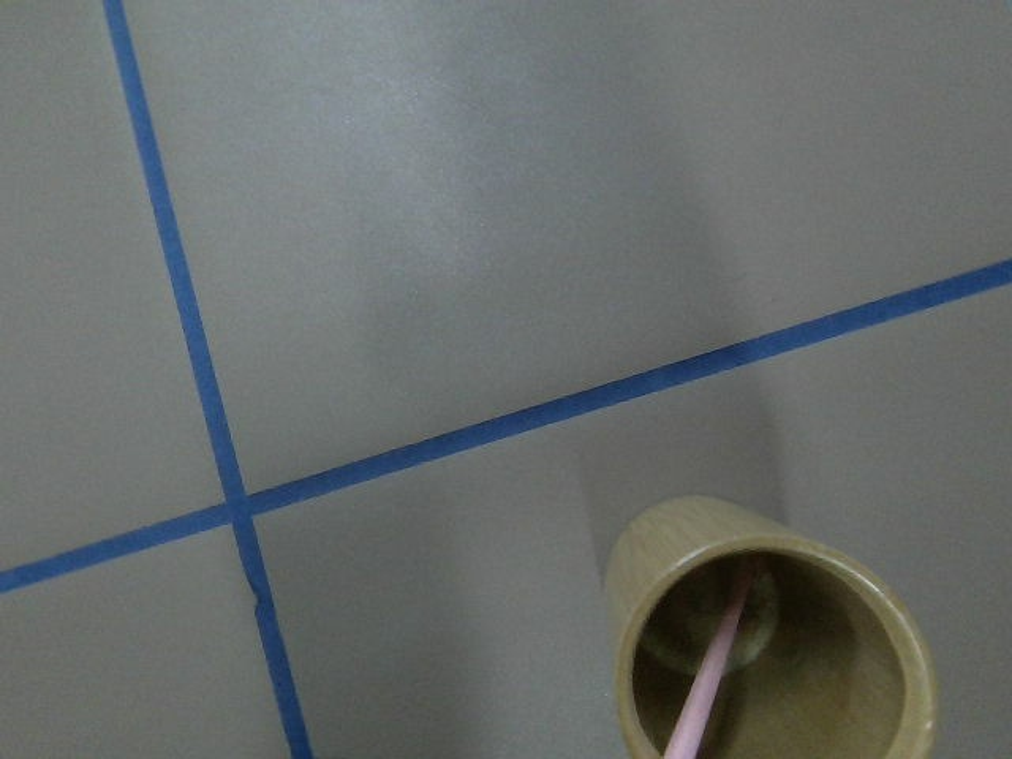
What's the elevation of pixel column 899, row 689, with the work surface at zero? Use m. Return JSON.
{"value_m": 0.12}

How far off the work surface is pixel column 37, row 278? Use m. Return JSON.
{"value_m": 0.00}

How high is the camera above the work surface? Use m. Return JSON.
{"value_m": 0.33}

